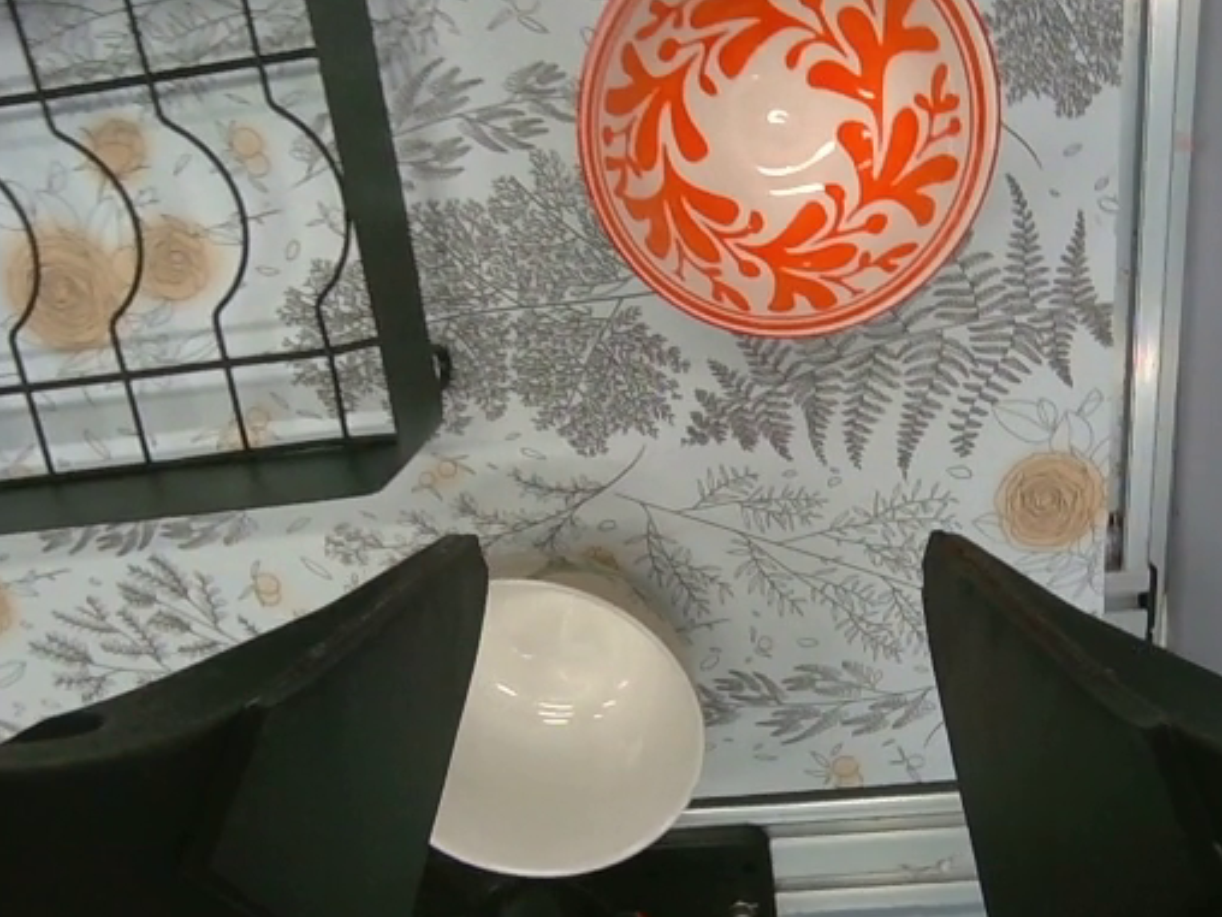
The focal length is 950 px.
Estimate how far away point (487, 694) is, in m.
0.37
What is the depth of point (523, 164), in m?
0.32
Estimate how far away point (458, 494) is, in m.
0.35
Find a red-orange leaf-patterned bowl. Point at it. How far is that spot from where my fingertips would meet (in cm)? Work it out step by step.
Where the fingertips would meet: pixel (701, 553), depth ≈ 14.9 cm
Red-orange leaf-patterned bowl: pixel (787, 121), depth ≈ 29.8 cm
Forward = object depth - fingertip depth = 29.8 - 14.9 = 14.9 cm
Right of the fingertips ≈ 2.6 cm
Down from the fingertips ≈ -11.7 cm
Distance = √(forward² + right² + down²) = √(14.9² + 2.6² + (-11.7)²) = 19.1 cm
